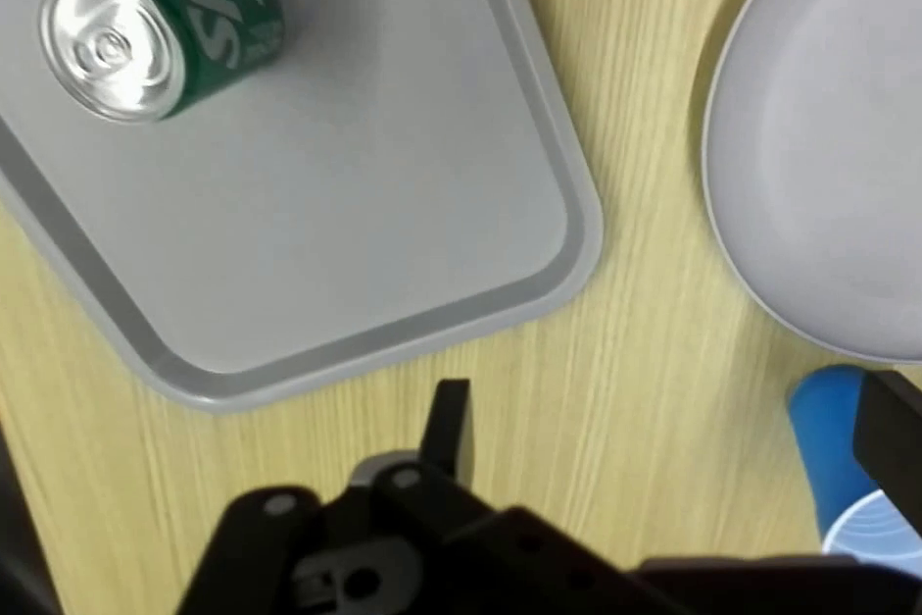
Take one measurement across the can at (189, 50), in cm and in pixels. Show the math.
Physical span ≈ 10.1 cm
Endpoints: (43, 50), (280, 50)
Span in the image = 280 − 43 = 237 px
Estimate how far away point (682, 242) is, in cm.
40.0
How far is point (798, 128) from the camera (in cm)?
36.3
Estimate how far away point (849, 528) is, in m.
0.402
